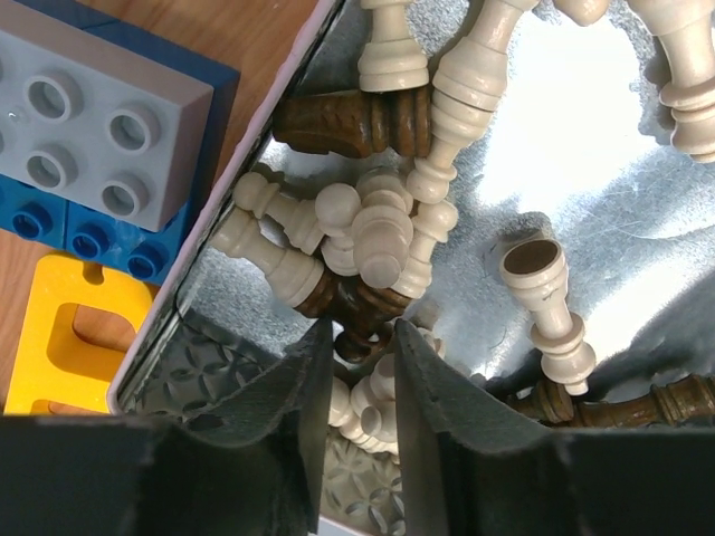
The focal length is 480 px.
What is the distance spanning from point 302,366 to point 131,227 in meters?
0.069

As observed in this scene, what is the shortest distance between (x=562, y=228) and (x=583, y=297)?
2.7 centimetres

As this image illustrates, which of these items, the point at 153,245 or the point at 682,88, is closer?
the point at 682,88

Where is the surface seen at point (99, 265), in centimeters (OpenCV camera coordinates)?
(-8.2, -0.1, 15.5)

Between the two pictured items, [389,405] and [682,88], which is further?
[389,405]

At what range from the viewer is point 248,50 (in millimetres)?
126

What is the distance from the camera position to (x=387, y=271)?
10.6cm

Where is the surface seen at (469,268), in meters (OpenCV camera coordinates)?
(0.035, 0.000, 0.151)

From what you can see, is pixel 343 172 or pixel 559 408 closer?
pixel 343 172

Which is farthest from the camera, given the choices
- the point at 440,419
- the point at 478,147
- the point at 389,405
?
the point at 389,405

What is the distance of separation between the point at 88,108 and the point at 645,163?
135 mm

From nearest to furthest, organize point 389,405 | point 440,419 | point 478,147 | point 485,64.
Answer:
point 440,419, point 485,64, point 478,147, point 389,405

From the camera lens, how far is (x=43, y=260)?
14.9cm

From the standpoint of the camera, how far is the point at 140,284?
151 millimetres

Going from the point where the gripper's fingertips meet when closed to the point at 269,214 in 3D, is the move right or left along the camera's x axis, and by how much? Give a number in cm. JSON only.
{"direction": "left", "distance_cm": 2.6}

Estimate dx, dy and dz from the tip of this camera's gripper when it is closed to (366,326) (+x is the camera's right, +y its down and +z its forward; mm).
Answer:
(1, -2, -7)

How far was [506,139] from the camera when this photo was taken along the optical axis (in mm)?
128

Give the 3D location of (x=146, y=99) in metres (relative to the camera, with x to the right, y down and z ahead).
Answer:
(-0.042, -0.033, 0.097)

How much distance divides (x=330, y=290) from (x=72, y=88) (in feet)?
0.250

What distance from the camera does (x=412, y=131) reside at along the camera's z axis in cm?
11.3

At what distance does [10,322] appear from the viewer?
0.186m

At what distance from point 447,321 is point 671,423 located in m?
0.079

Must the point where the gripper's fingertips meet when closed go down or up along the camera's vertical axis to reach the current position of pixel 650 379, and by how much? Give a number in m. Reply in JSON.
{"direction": "down", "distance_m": 0.020}

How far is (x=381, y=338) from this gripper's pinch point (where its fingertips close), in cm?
0.6

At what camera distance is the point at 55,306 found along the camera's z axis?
158 mm

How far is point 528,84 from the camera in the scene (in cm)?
12.0

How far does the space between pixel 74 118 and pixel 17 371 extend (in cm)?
12.2
